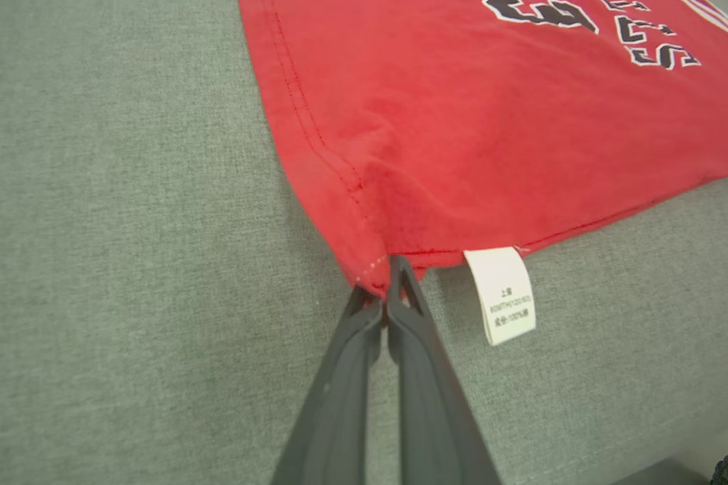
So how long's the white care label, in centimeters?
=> It's about 3 cm long.
